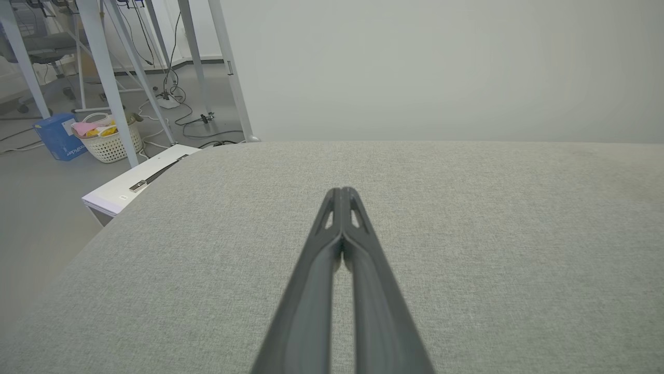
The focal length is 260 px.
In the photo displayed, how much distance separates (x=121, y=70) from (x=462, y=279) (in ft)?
11.451

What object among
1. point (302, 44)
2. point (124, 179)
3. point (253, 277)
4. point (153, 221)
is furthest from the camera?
point (124, 179)

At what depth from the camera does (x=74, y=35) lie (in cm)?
176.1

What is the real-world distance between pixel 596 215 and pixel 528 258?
12.3 centimetres

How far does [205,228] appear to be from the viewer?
300 millimetres

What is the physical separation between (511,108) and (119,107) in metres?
1.266

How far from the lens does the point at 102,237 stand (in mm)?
319

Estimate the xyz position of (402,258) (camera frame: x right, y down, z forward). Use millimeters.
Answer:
(68, 79, 247)

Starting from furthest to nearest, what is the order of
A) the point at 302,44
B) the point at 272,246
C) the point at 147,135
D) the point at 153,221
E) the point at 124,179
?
the point at 147,135 > the point at 124,179 > the point at 302,44 > the point at 153,221 > the point at 272,246

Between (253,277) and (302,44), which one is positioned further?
(302,44)

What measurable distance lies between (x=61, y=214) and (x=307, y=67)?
1166mm

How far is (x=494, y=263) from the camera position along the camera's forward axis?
0.237 metres

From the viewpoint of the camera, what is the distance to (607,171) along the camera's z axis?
347 millimetres

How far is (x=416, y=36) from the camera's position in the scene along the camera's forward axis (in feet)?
1.777

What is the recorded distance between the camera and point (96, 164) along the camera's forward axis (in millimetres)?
1250

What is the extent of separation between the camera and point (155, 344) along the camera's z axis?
0.661ft

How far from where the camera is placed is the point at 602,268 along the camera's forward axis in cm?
22.3

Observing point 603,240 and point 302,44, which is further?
point 302,44

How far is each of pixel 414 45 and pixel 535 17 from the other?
0.237 meters

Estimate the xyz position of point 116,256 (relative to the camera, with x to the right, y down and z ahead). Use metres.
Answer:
(-0.247, 0.090, 0.279)

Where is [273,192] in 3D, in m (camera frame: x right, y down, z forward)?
(-0.080, 0.020, 0.342)

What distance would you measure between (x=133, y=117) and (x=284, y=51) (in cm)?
112.8
